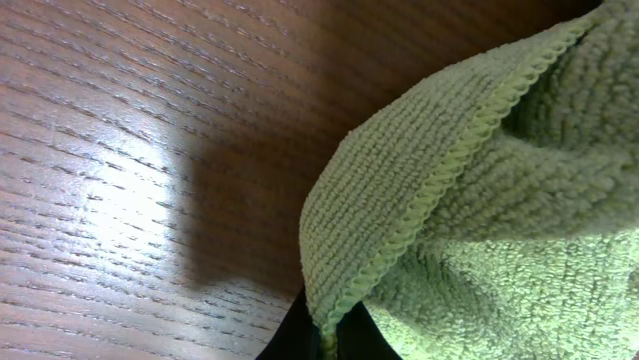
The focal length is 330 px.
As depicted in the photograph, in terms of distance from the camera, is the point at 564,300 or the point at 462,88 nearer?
the point at 462,88

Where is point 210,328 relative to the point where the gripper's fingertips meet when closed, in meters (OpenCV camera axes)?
(-0.031, 0.009, -0.002)

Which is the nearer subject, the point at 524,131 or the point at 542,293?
the point at 524,131

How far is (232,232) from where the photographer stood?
8.4cm

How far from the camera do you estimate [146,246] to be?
0.265ft

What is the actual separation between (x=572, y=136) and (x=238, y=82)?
6.9 cm

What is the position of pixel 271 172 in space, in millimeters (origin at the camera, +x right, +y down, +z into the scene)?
(-13, -2, 81)

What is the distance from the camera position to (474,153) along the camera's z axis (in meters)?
0.061

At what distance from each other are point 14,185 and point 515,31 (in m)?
0.123

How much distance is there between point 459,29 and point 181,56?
65 mm

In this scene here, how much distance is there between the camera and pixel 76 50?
6.5 cm

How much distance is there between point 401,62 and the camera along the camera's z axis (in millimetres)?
78

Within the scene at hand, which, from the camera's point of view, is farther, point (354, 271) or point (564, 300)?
point (564, 300)

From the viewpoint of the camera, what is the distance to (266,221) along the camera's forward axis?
0.085 meters

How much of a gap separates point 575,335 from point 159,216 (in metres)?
0.130

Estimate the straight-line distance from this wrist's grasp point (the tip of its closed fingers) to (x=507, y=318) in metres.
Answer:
0.057

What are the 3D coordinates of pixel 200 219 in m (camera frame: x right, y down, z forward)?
(-0.031, 0.010, 0.081)

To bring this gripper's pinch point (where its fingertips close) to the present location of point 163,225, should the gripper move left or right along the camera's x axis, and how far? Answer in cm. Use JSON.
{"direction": "left", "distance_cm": 3.8}

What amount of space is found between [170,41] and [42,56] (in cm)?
2.5

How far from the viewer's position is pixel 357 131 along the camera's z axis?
75mm

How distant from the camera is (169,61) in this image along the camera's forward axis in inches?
2.70

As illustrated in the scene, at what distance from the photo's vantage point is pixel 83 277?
80mm

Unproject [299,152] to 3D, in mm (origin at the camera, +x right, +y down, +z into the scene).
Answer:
(-6, -7, 81)
